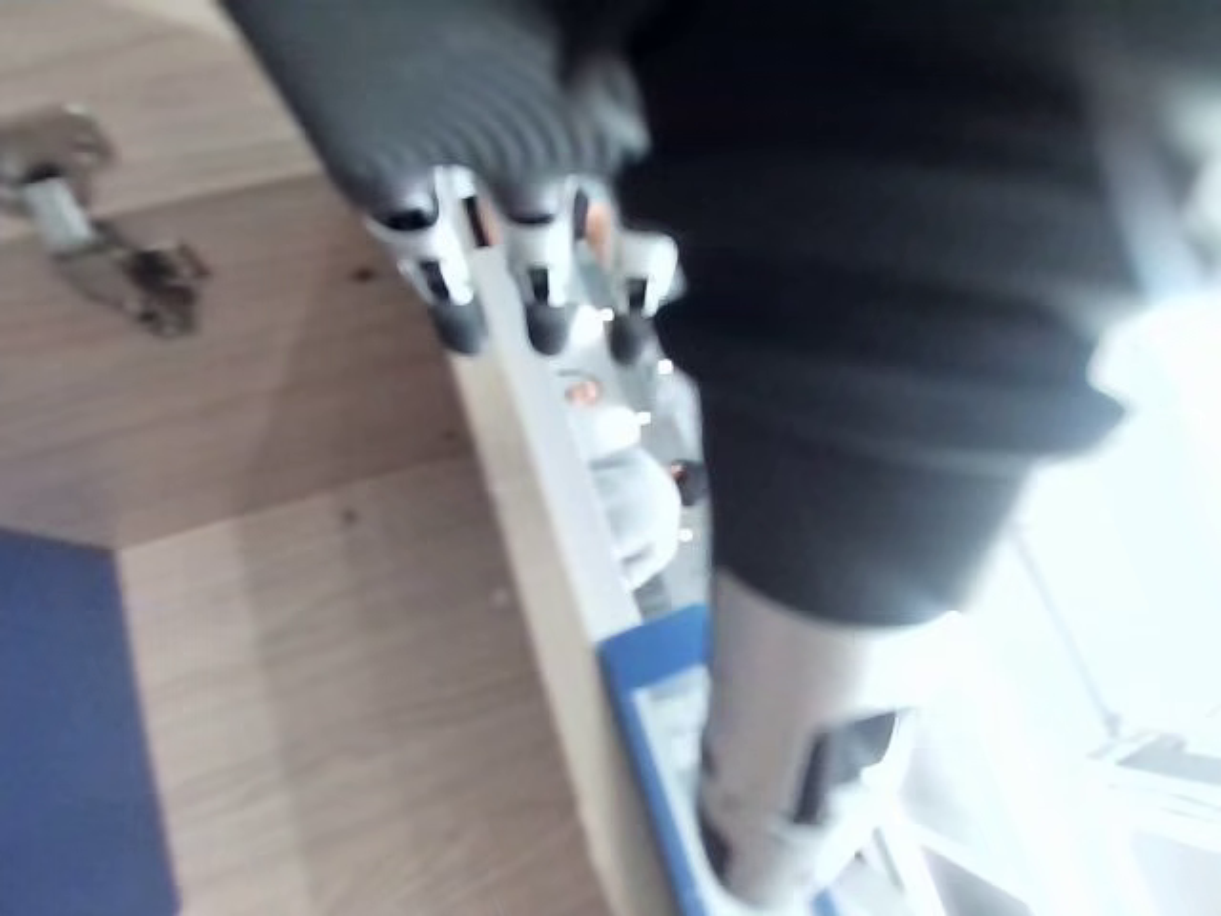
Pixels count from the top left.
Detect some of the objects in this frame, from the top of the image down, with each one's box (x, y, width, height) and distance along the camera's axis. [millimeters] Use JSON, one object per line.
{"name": "wooden cabinet", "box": [0, 0, 614, 916], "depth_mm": 383}
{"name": "metal cabinet hinge", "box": [0, 107, 208, 231], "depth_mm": 151}

